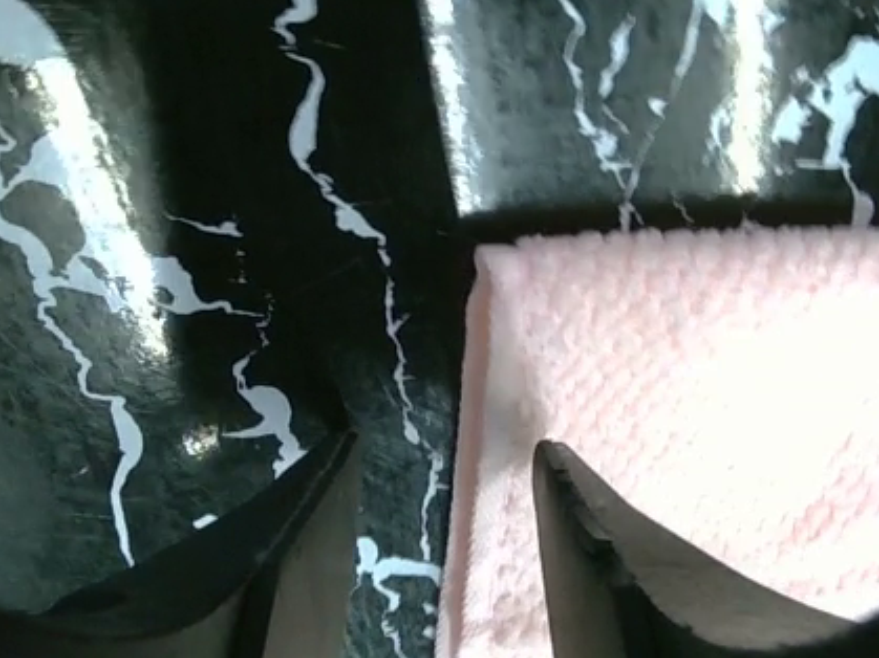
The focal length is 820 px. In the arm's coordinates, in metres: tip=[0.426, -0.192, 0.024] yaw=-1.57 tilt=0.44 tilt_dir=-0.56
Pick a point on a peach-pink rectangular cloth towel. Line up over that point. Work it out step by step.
Peach-pink rectangular cloth towel: at (865, 415)
Spot straight below the gripper: (432, 424)
Error right in the image ≈ 0.092 m
Error up in the image ≈ -0.005 m
Image right, in the arm's axes = (cos(yaw), sin(yaw)) = (cos(-1.57), sin(-1.57)) = (0.001, -1.000)
Image up, in the arm's axes = (-sin(yaw), cos(yaw)) = (1.000, 0.001)
Move = error right × image right + error up × image up = 0.092 × (0.001, -1.000) + (-0.005) × (1.000, 0.001) = (-0.005, -0.092) m
Goal = tip + move = (0.426, -0.192) + (-0.005, -0.092) = (0.421, -0.284) m
Distance to move = √((-0.005)² + (-0.092)²) = 0.092 m
Lined up already (within 0.02 m)? 0.092 ≥ 0.02, so no
